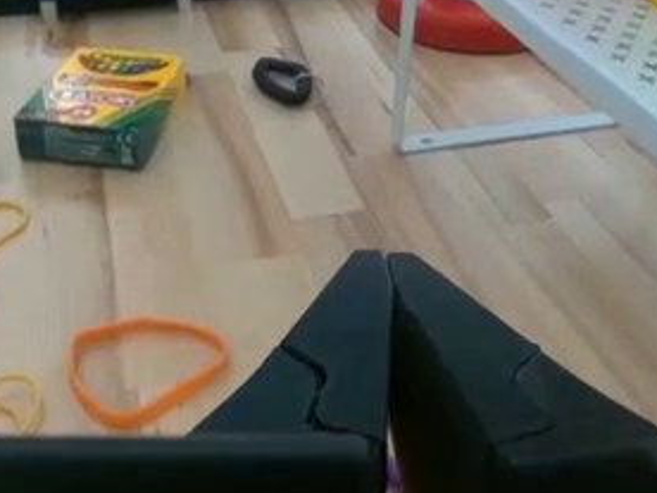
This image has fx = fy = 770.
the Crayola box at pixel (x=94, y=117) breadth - 81 mm
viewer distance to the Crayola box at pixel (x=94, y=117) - 438 mm
